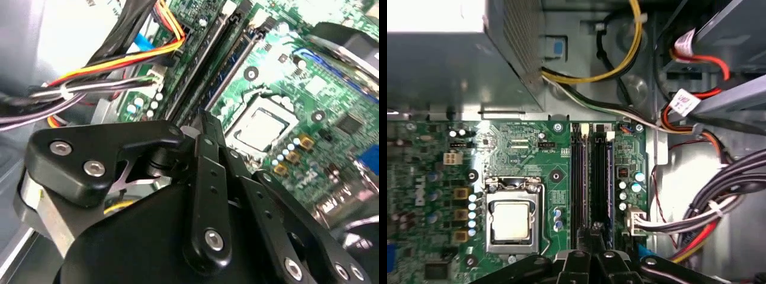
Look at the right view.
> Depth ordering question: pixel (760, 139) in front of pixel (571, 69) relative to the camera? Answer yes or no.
Yes.
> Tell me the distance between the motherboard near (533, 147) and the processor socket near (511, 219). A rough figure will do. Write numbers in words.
Sixty-six millimetres.
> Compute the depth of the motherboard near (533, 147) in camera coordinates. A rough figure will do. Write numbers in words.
Two hundred sixteen millimetres.
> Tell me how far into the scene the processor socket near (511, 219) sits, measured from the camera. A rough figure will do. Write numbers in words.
Two hundred six millimetres.
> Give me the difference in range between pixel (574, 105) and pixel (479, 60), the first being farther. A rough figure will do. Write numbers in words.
One hundred twenty-eight millimetres.
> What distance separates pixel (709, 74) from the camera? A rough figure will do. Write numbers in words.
Two hundred twenty-six millimetres.
